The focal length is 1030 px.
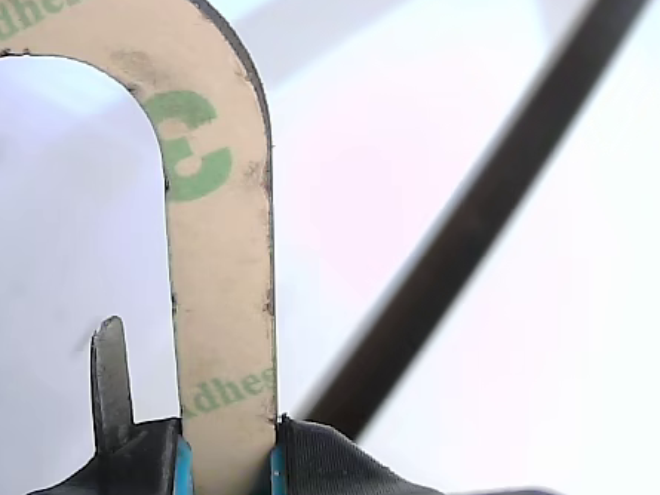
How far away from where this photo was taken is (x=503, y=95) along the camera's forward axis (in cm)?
51.9

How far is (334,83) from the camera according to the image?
20.66 inches

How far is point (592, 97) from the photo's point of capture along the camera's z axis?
48.6 cm

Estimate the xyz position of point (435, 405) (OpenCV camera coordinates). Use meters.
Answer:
(0.045, 0.067, 0.434)

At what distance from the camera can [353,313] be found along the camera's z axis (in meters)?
0.479

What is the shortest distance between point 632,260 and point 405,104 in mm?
144

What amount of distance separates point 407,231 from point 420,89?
0.080m

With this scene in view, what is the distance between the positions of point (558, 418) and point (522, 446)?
20 mm

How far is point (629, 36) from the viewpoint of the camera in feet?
1.643

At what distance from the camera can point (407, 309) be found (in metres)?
0.478

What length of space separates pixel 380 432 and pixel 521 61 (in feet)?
0.710

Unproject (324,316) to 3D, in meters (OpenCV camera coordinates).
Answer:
(-0.003, 0.032, 0.479)

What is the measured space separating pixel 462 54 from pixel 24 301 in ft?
0.848

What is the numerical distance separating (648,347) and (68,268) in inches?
10.99

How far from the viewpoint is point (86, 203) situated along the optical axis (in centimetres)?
50.5

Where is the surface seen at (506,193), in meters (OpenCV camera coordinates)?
(0.085, -0.026, 0.490)

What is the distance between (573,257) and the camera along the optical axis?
17.92 inches

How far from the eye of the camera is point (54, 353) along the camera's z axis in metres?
0.476
